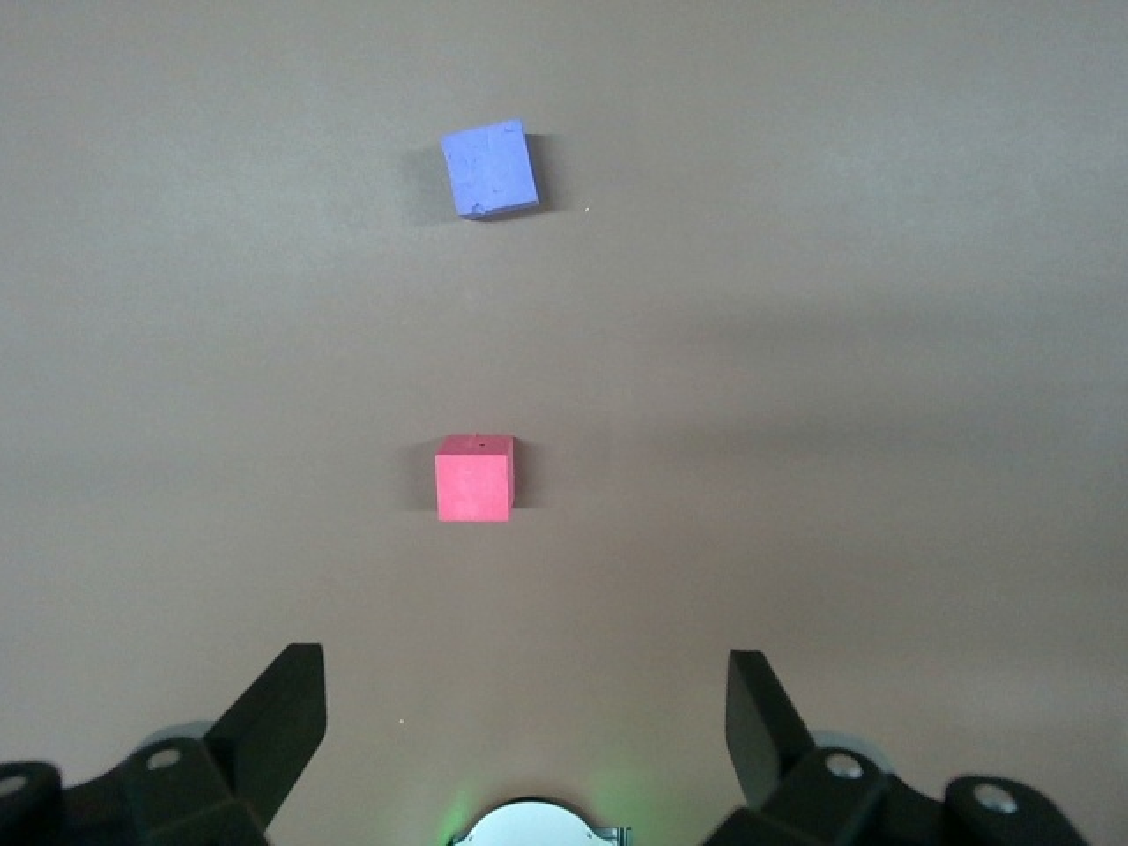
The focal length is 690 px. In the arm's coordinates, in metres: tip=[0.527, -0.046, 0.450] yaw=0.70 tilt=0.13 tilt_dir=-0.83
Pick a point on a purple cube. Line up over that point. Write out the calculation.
Purple cube: pixel (489, 170)
Where the gripper would land: (554, 391)
Error right in the picture ≈ -0.044 m
Error up in the picture ≈ 0.179 m
Picture right, in the arm's axes = (cos(yaw), sin(yaw)) = (cos(0.70), sin(0.70)) = (0.765, 0.644)
Picture up, in the arm's axes = (-sin(yaw), cos(yaw)) = (-0.644, 0.765)
Move = error right × picture right + error up × picture up = -0.044 × (0.765, 0.644) + 0.179 × (-0.644, 0.765) = (-0.149, 0.109) m
Goal = tip + move = (0.527, -0.046) + (-0.149, 0.109) = (0.378, 0.063) m
Distance to move = √((-0.149)² + 0.109²) = 0.185 m
Lined up to begin with (within 0.02 m)? 0.185 ≥ 0.02, so no
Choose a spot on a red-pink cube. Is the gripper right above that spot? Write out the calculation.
Red-pink cube: pixel (474, 478)
Where the gripper would land: (554, 391)
Error right in the picture ≈ -0.067 m
Error up in the picture ≈ -0.063 m
Picture right, in the arm's axes = (cos(yaw), sin(yaw)) = (cos(0.70), sin(0.70)) = (0.765, 0.644)
Picture up, in the arm's axes = (-sin(yaw), cos(yaw)) = (-0.644, 0.765)
Move = error right × picture right + error up × picture up = -0.067 × (0.765, 0.644) + (-0.063) × (-0.644, 0.765) = (-0.011, -0.091) m
Goal = tip + move = (0.527, -0.046) + (-0.011, -0.091) = (0.516, -0.137) m
Distance to move = √((-0.011)² + (-0.091)²) = 0.092 m
Lined up (within 0.02 m)? 0.092 ≥ 0.02, so no
